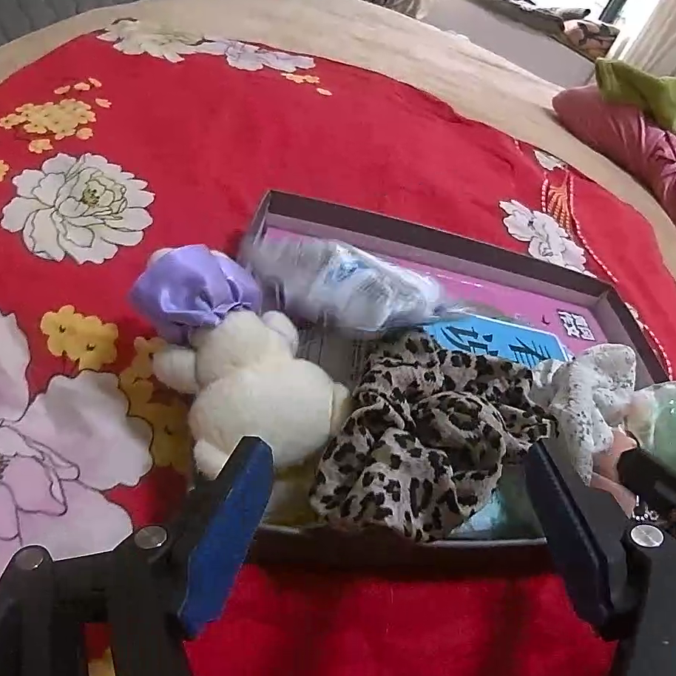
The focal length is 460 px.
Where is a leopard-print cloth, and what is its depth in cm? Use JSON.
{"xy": [430, 433], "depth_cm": 15.3}
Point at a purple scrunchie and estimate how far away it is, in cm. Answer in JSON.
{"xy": [191, 287], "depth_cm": 15.4}
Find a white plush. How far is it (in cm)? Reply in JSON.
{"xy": [248, 384], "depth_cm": 15.0}
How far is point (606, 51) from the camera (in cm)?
238.6
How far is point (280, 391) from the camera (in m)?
0.155
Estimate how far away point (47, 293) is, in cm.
17.8
